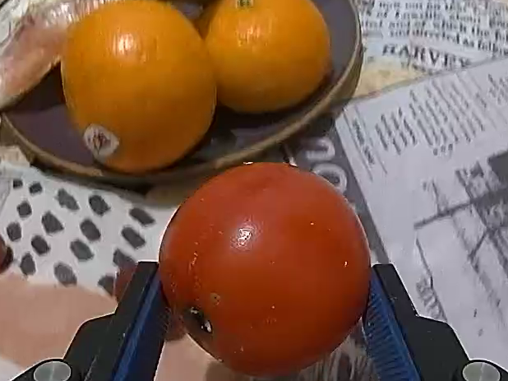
How much is the width of the tomato seen at [265, 264]? Use mm. Roughly is fine.
43 mm.
Depth to the tomato seen at [265, 264], please. Use mm. Roughly is fine.
95 mm.
